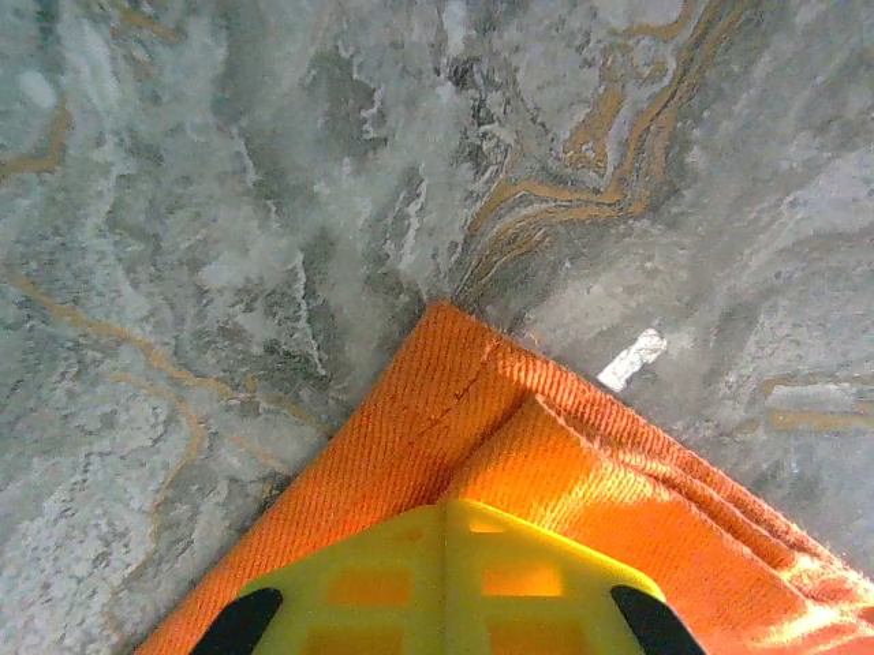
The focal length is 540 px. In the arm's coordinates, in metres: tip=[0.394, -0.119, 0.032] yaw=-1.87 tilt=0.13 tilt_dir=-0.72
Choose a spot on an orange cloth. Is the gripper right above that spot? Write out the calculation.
Orange cloth: pixel (474, 419)
Going straight down, the gripper lands at: (439, 475)
Error right in the picture ≈ 0.006 m
Error up in the picture ≈ 0.019 m
Picture right, in the arm's axes = (cos(yaw), sin(yaw)) = (cos(-1.87), sin(-1.87)) = (-0.295, -0.956)
Picture up, in the arm's axes = (-sin(yaw), cos(yaw)) = (0.956, -0.295)
Move = error right × picture right + error up × picture up = 0.006 × (-0.295, -0.956) + 0.019 × (0.956, -0.295) = (0.016, -0.011) m
New position = tip + move = (0.394, -0.119) + (0.016, -0.011) = (0.410, -0.130) m
Distance to move = √(0.016² + (-0.011)²) = 0.019 m
Lined up (within 0.02 m)? 0.019 < 0.02, so yes
